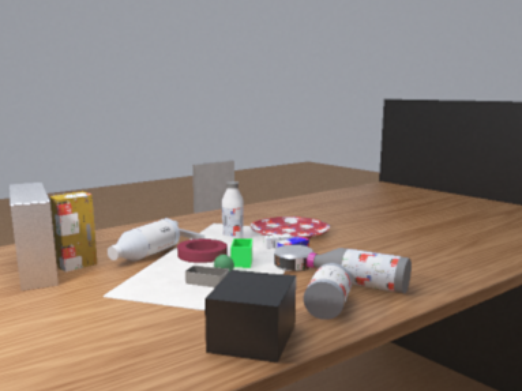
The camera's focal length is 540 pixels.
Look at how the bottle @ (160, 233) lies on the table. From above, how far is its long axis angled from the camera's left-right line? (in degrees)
62
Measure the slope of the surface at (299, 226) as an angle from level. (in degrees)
2
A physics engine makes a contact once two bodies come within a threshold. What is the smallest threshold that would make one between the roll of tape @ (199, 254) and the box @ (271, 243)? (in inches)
3.8
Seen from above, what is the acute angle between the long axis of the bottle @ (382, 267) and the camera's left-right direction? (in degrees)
28
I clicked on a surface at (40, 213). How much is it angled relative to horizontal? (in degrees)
90
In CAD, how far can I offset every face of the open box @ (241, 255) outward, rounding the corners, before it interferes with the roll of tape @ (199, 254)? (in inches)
0.6
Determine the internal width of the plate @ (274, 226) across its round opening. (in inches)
7.8
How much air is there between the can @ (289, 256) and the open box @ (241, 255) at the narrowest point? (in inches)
1.9
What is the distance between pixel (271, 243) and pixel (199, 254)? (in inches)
7.6
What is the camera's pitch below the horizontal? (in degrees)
11
